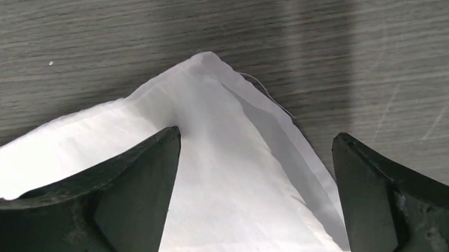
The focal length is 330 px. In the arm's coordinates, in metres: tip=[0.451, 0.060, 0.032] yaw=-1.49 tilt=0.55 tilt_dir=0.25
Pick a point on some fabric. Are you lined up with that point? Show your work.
Fabric: at (255, 226)
Spot straight below the gripper: (257, 126)
Gap right in the image ≈ 0.000 m
Gap up in the image ≈ -0.062 m
Image right, in the arm's axes = (cos(yaw), sin(yaw)) = (cos(-1.49), sin(-1.49)) = (0.081, -0.997)
Image up, in the arm's axes = (-sin(yaw), cos(yaw)) = (0.997, 0.081)
Move = gap right × image right + gap up × image up = 0.000 × (0.081, -0.997) + (-0.062) × (0.997, 0.081) = (-0.062, -0.005) m
Goal = tip + move = (0.451, 0.060) + (-0.062, -0.005) = (0.389, 0.055) m
Distance to move = √((-0.062)² + (-0.005)²) = 0.062 m
Lined up (within 0.02 m)? 0.062 ≥ 0.02, so no
